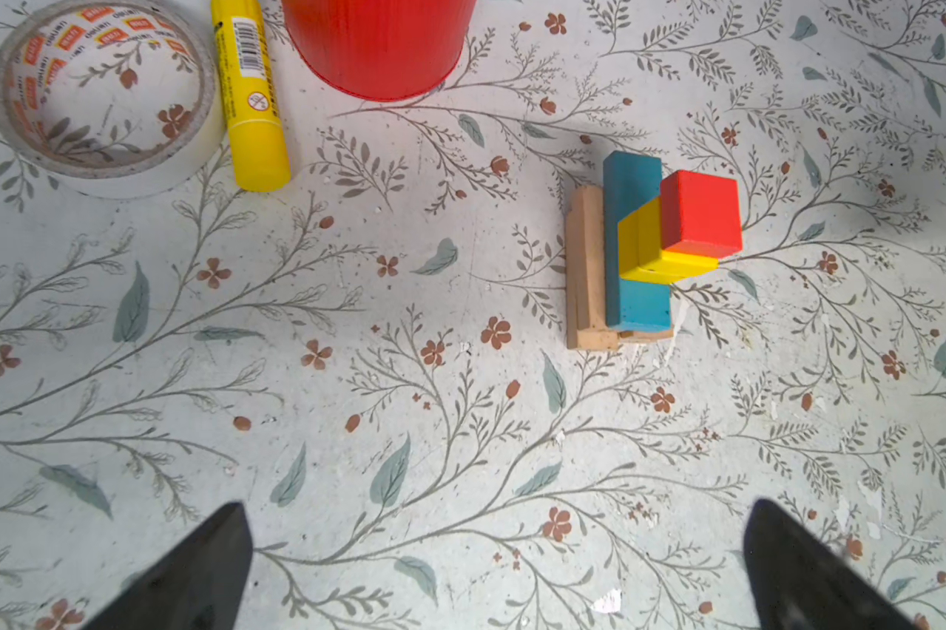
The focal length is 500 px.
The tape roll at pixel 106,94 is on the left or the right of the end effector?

left

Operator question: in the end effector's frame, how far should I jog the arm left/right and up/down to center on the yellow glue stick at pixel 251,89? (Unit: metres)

left: 0.119 m, up: 0.041 m

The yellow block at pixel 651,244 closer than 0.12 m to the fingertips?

no

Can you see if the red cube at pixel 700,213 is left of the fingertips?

no

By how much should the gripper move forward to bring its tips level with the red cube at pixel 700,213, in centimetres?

13.1 cm

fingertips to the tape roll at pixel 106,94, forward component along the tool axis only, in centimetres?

20.1 cm

